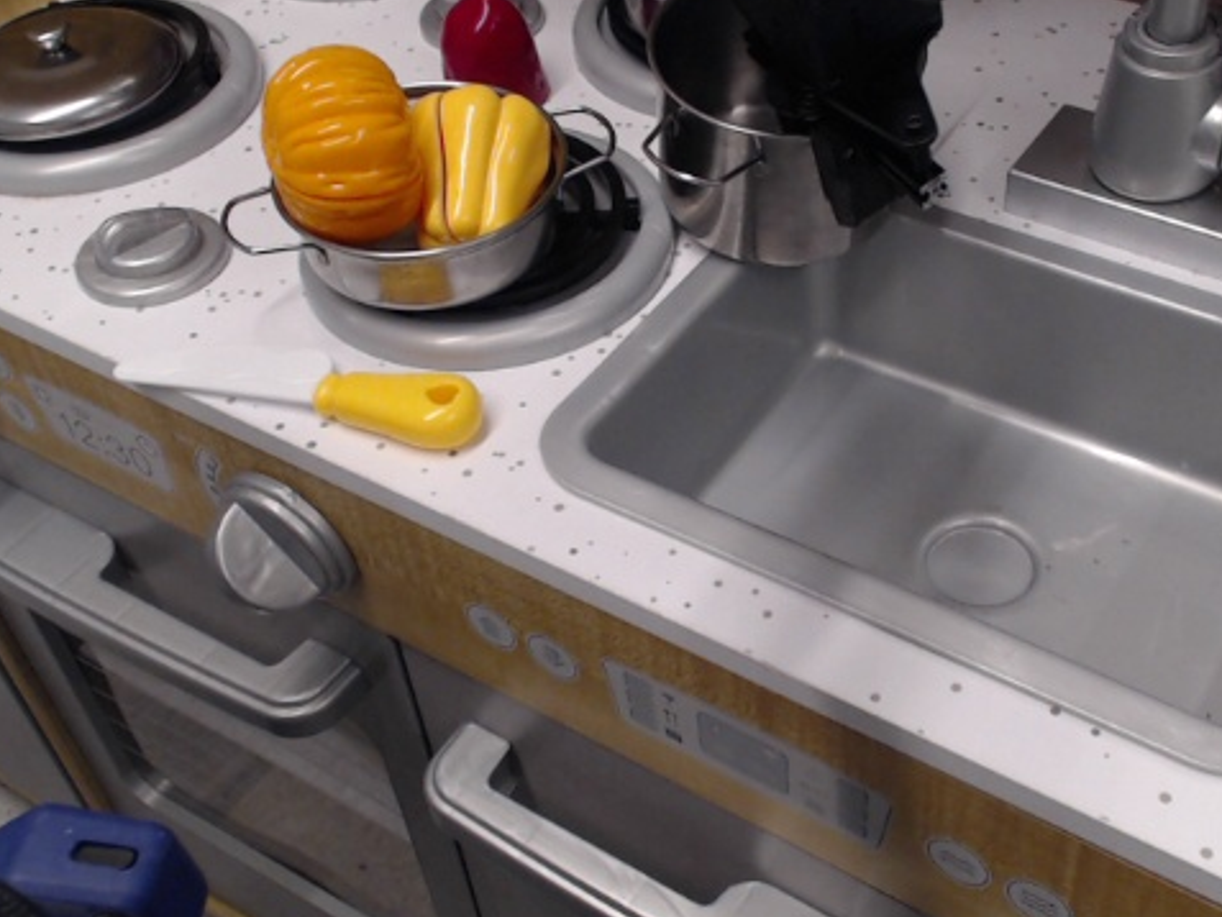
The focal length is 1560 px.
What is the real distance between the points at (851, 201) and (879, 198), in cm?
2.1
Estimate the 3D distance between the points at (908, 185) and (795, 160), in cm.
6.3
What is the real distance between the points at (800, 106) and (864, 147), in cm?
3.0
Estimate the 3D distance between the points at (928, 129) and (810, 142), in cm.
7.2
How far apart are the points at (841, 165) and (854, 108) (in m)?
0.026
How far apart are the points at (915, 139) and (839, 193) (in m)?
0.056
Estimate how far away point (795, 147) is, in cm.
51.7
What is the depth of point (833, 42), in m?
0.459
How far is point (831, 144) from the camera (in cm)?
48.3
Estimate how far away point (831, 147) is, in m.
0.484
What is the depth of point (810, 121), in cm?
51.3
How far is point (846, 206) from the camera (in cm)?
50.8
